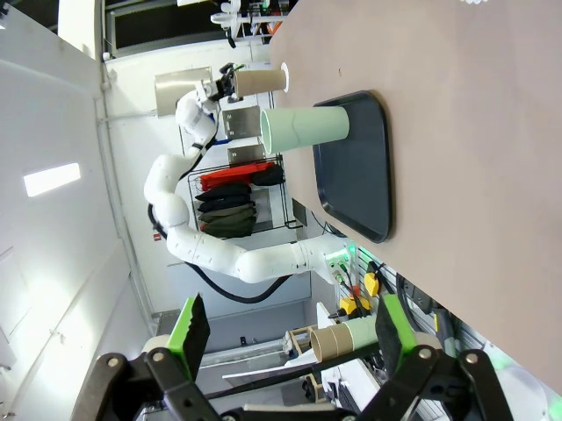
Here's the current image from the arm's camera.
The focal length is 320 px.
Next: overall length of the mint cup located at x=290, y=129. [cm]

about 17.1cm

Edge to edge, how wide is the mint cup located at x=290, y=129, in cm?

about 7.1cm

Say the depth of the mint cup located at x=290, y=129. [cm]

about 54.5cm

